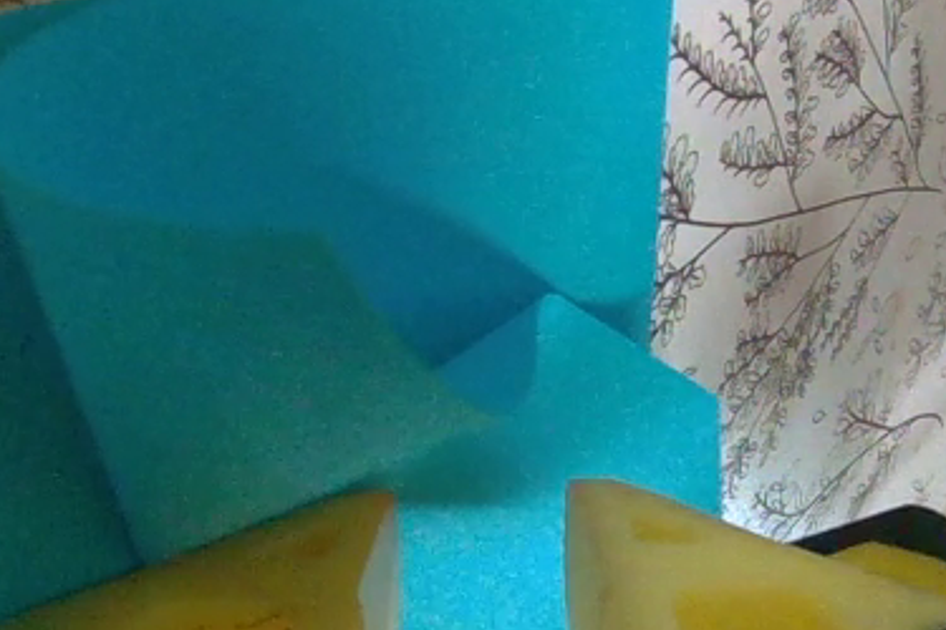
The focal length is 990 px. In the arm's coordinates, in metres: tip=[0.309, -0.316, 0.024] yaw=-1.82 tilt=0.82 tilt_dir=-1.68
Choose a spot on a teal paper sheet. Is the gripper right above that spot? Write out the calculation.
Teal paper sheet: pixel (288, 177)
Going straight down, the gripper lands at: (458, 517)
Offset right in the image ≈ -0.016 m
Offset up in the image ≈ 0.040 m
Image right, in the arm's axes = (cos(yaw), sin(yaw)) = (cos(-1.82), sin(-1.82)) = (-0.247, -0.969)
Image up, in the arm's axes = (-sin(yaw), cos(yaw)) = (0.969, -0.247)
Move = offset right × image right + offset up × image up = -0.016 × (-0.247, -0.969) + 0.040 × (0.969, -0.247) = (0.043, 0.006) m
Goal = tip + move = (0.309, -0.316) + (0.043, 0.006) = (0.352, -0.310) m
Length of the move = √(0.043² + 0.006²) = 0.043 m
Lined up (within 0.02 m)? 0.043 ≥ 0.02, so no
